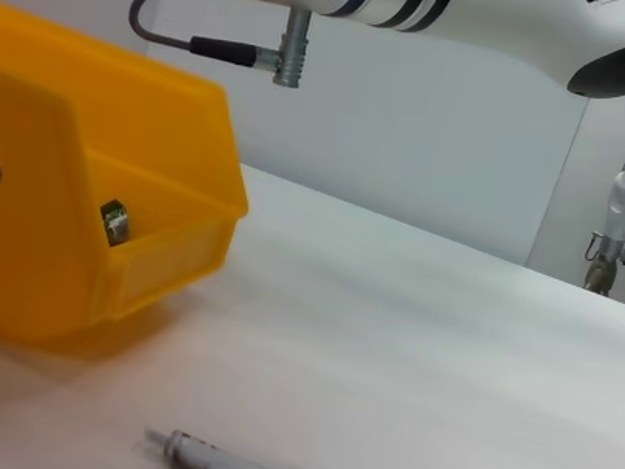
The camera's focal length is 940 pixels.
Out of the bin at pixel 68,205 and the spot at pixel 489,258, closest to the camera is the bin at pixel 68,205.
Relative to the camera, the spot at pixel 604,338 sits at a depth of 690 mm.
The vector from the spot at pixel 489,258 to the bin at pixel 68,205 has a length of 480 mm.
For the spot at pixel 607,134 versus the spot at pixel 43,241, closer to the camera is the spot at pixel 43,241.
The depth gap between the spot at pixel 16,384 and the farther spot at pixel 258,337 is 113 mm.
The camera sees the spot at pixel 534,392 at a depth of 558 mm.
Going straight from the spot at pixel 16,384 to the spot at pixel 258,337 covers 147 mm.
The distance from the spot at pixel 534,392 to the spot at pixel 43,241 is 301 mm.
